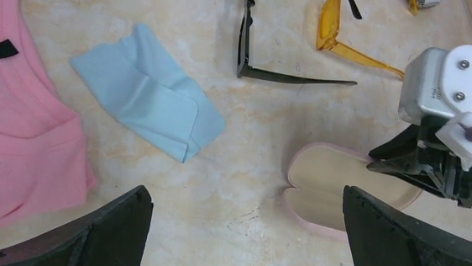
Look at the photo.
Looking through the camera, the pink cloth at <31, 167> is about 25.4 cm away.
Measured across, the light blue cloth at <133, 77> comes to 8.2 cm.
The pink cloth at <31, 167> lies at a distance from the light blue cloth at <133, 77> of about 11.9 cm.
The distance between the lens and the light blue cloth at <133, 77> is 31.3 cm.
